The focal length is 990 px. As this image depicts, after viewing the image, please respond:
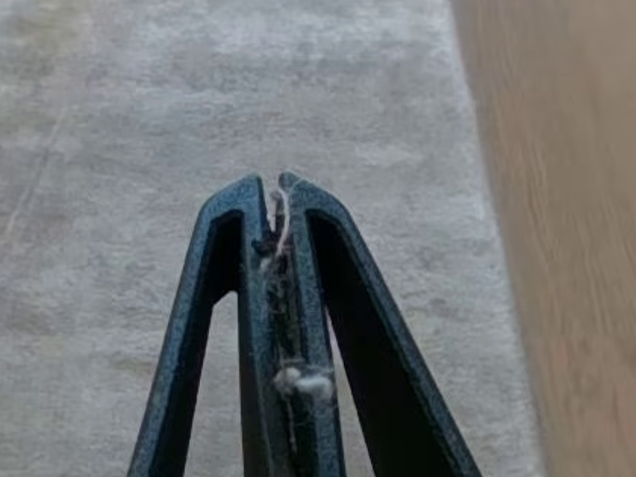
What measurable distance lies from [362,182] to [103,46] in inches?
13.13

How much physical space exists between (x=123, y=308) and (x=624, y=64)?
65.6 cm

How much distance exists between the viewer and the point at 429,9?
118.9 cm

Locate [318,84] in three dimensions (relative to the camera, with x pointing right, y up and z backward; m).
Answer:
(-0.003, 0.166, -1.082)

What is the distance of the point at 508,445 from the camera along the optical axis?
826mm

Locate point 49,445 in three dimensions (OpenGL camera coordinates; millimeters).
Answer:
(-217, -168, -771)

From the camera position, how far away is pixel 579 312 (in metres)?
0.938

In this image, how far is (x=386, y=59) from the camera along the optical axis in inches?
44.19

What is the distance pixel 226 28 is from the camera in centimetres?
112.2

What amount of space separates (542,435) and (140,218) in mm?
407

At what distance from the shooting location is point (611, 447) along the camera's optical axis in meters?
0.851

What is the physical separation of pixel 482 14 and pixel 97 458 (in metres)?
0.715

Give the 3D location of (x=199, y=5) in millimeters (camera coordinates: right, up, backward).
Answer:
(-140, 269, -1140)

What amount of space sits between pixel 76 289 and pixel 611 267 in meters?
0.504

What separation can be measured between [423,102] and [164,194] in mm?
310

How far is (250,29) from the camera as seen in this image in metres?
1.124

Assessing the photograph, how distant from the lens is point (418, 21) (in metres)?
1.174

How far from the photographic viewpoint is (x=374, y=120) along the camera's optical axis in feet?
3.460
